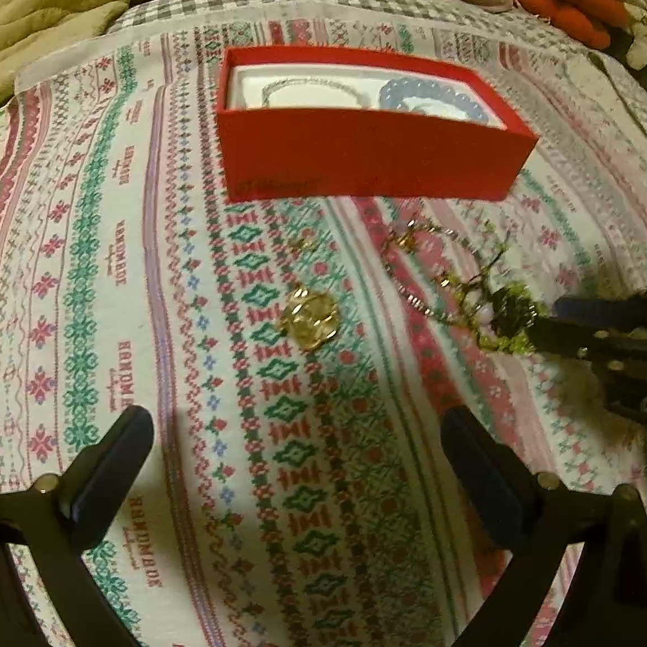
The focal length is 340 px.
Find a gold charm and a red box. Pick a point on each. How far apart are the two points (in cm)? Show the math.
Gold charm: pixel (310, 320), depth ~ 15.1 cm
Red box: pixel (276, 151), depth ~ 15.2 cm
Difference in the image plane ~ 8.2 cm
Depth difference = 15.2 - 15.1 = 0.1 cm
Straight-line distance = sqrt(difference in the image plane**2 + depth difference**2) = sqrt(8.2**2 + 0.1**2) = 8.2 cm
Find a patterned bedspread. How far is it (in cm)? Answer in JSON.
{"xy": [87, 272], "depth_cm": 16.0}
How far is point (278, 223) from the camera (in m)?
0.17
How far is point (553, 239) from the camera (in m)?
0.18
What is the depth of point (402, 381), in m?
0.14
